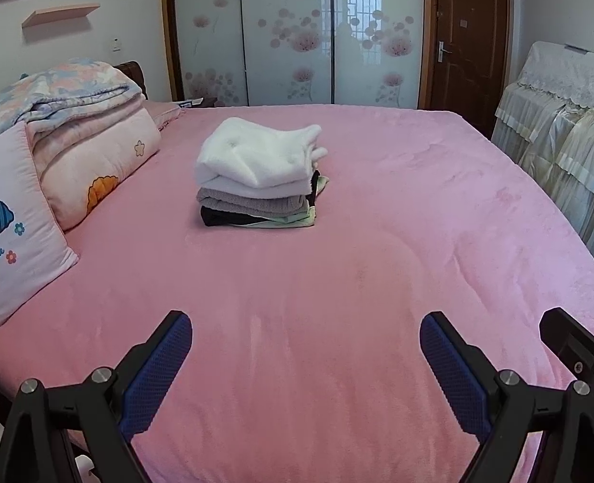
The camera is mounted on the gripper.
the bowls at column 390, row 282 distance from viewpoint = Bowls not visible.
the spot at pixel column 370, row 214 observed depth = 66.8 centimetres.
the spot at pixel column 376, row 266 distance from viewpoint = 53.0 centimetres.
pink bedspread in frame = Yes.
